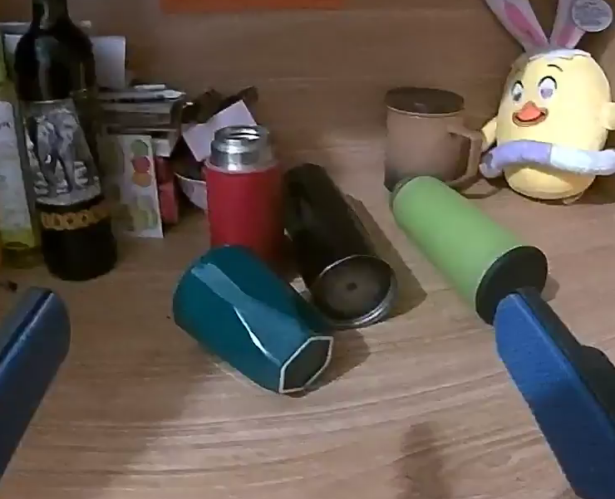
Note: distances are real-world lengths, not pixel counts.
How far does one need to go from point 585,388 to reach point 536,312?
0.023 meters

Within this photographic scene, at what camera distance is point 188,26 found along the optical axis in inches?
20.22

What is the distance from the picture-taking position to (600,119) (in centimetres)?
48.3

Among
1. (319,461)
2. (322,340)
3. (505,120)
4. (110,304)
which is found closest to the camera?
(319,461)

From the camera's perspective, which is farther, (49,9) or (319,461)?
(49,9)

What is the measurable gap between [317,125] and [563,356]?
539 mm

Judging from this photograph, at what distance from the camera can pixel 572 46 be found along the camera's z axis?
51.8cm

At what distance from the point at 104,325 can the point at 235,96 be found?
0.898 ft

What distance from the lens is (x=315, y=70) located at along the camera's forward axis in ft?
1.847

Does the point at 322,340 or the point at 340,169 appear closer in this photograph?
the point at 322,340

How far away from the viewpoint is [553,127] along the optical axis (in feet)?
1.624

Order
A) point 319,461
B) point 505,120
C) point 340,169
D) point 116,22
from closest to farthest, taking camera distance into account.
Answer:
1. point 319,461
2. point 116,22
3. point 505,120
4. point 340,169

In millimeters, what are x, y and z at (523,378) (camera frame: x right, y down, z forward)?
(45, 28, 98)

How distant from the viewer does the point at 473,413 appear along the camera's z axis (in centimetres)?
29.4

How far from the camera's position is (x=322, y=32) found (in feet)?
1.781

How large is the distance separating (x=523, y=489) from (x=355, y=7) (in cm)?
50.9

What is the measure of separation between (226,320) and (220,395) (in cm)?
5.2

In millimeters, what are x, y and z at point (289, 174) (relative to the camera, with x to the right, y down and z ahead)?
(-18, -74, 500)

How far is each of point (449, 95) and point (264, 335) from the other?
39.5 cm

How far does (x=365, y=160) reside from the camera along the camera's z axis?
62.6 centimetres

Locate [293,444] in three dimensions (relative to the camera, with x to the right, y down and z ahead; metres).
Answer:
(-0.007, 0.113, 0.277)

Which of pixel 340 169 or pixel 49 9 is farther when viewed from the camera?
pixel 340 169

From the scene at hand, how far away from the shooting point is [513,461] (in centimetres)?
25.7
